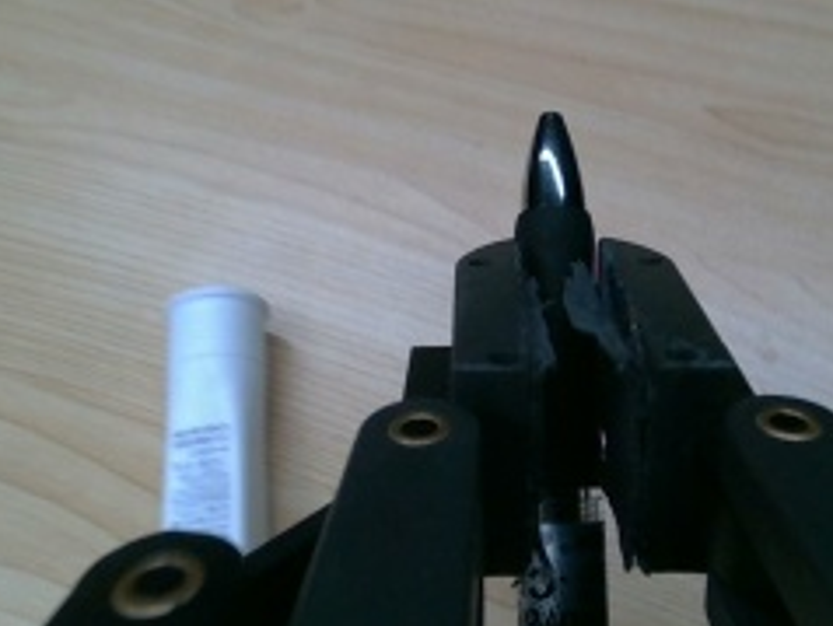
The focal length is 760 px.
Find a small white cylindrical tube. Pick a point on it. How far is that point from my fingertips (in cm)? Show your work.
Where the fingertips would meet: pixel (556, 292), depth: about 11.2 cm
Small white cylindrical tube: pixel (215, 501), depth: about 17.0 cm
Forward = object depth - fingertip depth = 17.0 - 11.2 = 5.8 cm
Right of the fingertips: about -7.2 cm
Down from the fingertips: about 5.0 cm
Distance = sqrt(forward^2 + right^2 + down^2) = sqrt(5.8^2 + (-7.2)^2 + 5.0^2) = 10.5 cm
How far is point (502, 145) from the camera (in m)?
0.246
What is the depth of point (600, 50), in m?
0.266
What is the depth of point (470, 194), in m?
0.237
